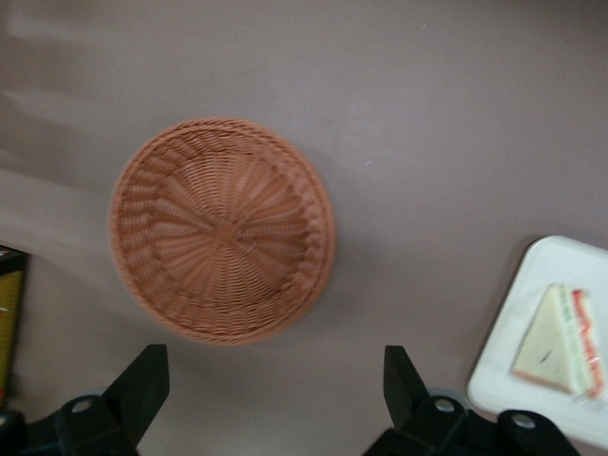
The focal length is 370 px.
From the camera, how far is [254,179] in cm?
49.4

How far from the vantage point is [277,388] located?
1.832ft

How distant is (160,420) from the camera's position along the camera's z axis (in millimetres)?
581

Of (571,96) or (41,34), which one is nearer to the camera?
(571,96)

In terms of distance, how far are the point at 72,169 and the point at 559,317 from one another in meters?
0.714

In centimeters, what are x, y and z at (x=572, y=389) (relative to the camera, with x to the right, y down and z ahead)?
(38.0, 22.4, 52.4)

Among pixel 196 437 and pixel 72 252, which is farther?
pixel 196 437

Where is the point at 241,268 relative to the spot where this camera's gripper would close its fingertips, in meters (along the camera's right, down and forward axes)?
(-0.078, -0.003, 0.352)

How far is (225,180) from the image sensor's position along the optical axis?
1.630 ft

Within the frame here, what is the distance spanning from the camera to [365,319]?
0.531 meters

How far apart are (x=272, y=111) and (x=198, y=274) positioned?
0.247 m

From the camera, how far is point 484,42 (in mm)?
459

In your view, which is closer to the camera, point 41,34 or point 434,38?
point 434,38

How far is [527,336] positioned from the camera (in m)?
0.513

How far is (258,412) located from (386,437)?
1.779 ft

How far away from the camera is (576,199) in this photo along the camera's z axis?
484 millimetres

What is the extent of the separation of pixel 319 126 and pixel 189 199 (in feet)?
0.662

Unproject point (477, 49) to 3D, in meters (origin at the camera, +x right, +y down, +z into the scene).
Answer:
(0.215, -0.231, 0.461)

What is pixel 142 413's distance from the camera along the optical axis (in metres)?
0.126

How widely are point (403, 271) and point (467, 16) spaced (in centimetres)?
33.5

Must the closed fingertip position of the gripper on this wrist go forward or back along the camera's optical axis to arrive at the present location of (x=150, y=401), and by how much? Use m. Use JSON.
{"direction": "back", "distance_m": 0.031}

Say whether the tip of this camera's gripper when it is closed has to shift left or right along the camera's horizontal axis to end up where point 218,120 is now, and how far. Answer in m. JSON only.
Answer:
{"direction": "left", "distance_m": 0.093}

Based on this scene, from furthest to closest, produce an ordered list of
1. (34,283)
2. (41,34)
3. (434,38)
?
(34,283), (41,34), (434,38)

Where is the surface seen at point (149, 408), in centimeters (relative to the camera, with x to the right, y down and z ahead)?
(-5.6, 6.3, 13.2)

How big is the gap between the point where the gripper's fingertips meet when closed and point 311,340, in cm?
39.3

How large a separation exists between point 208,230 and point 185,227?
0.033m

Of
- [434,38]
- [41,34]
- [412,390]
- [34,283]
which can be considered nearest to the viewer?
[412,390]
